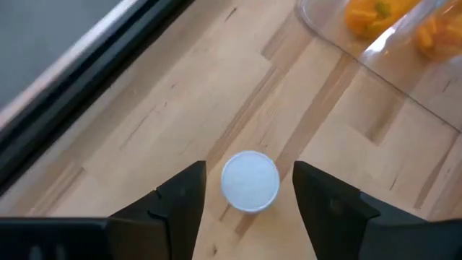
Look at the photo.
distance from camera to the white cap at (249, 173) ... 0.10 m
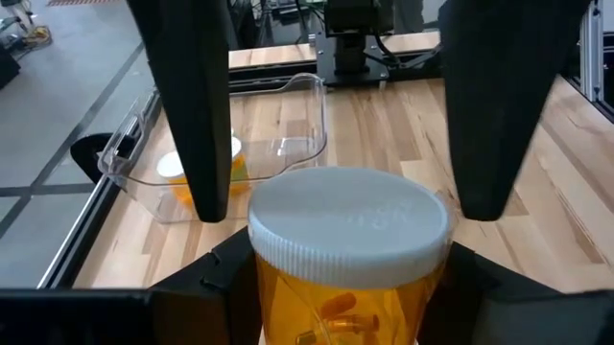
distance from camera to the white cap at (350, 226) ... 0.07 m
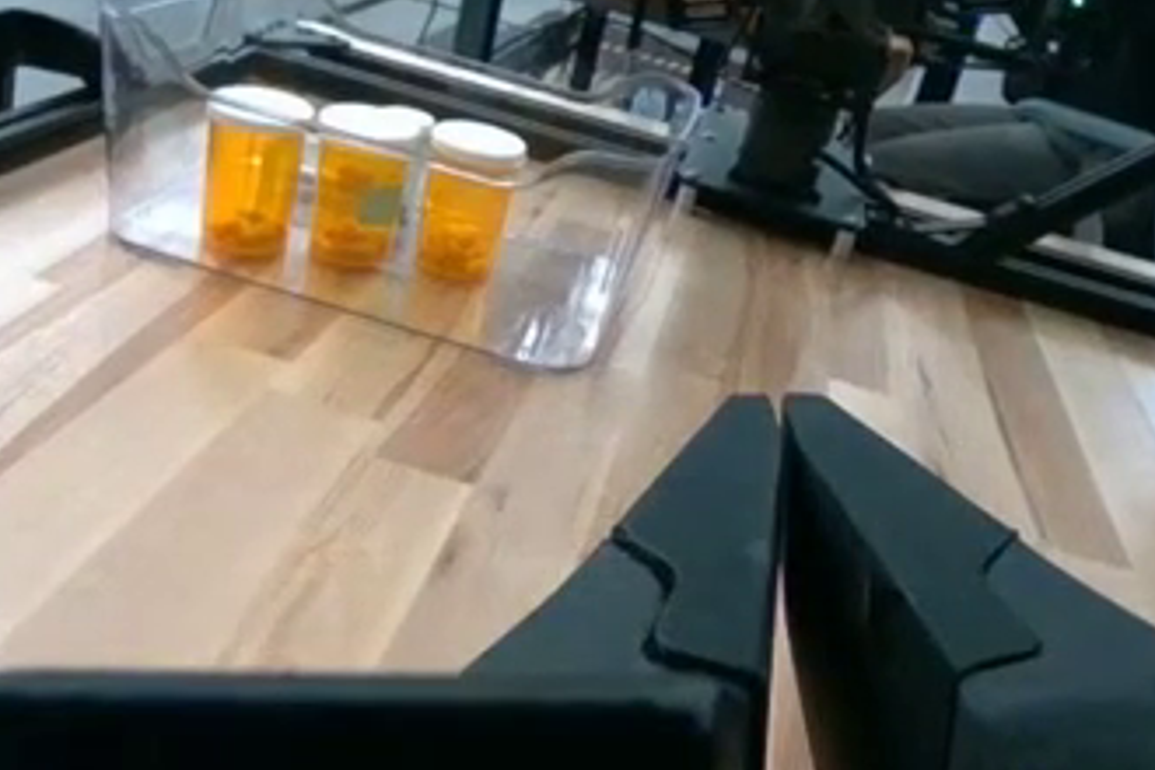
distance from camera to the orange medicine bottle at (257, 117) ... 0.50 m
